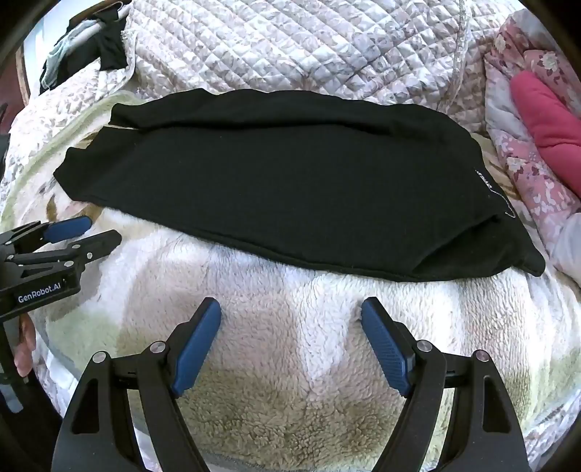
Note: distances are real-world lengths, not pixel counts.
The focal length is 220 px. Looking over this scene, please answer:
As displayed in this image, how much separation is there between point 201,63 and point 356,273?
0.510 meters

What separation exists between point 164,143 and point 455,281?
0.291m

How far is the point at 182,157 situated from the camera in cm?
18.0

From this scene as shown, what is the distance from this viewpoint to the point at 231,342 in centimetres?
10.2

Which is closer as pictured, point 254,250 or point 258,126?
point 254,250

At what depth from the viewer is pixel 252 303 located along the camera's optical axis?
0.115 m

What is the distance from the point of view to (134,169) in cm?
18.0

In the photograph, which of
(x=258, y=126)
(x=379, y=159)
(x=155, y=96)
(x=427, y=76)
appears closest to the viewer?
(x=379, y=159)

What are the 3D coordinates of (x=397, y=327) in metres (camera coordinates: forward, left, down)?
(0.079, -0.045, 0.035)

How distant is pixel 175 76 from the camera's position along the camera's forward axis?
0.352 m

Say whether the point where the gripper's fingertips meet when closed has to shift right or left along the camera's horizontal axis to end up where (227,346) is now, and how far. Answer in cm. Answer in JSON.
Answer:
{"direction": "left", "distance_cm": 3.2}

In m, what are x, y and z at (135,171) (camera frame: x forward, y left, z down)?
(0.178, 0.156, -0.072)

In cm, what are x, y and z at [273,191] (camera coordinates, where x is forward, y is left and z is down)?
(15.1, 1.0, -3.6)

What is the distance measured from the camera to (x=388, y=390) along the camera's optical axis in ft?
0.273

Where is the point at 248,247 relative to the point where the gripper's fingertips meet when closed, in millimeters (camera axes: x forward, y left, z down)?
(2, 25, -34)

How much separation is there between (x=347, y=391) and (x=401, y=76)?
1.542 feet

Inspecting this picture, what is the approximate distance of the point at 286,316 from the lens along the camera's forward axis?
0.111 m

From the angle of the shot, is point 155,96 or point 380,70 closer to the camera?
point 380,70

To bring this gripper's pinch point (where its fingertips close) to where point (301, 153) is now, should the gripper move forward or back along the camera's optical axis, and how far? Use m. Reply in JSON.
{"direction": "forward", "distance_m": 0.041}

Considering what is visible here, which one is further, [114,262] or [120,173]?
[120,173]

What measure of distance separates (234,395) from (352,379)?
0.186ft

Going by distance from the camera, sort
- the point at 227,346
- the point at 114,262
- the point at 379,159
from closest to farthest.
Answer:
1. the point at 227,346
2. the point at 114,262
3. the point at 379,159

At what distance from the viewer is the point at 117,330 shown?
0.328 ft

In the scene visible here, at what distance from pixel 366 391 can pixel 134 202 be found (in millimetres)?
216

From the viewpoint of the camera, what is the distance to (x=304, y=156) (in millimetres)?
168

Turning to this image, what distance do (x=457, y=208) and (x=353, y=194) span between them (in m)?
0.085

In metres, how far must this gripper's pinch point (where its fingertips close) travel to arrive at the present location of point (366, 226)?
0.067
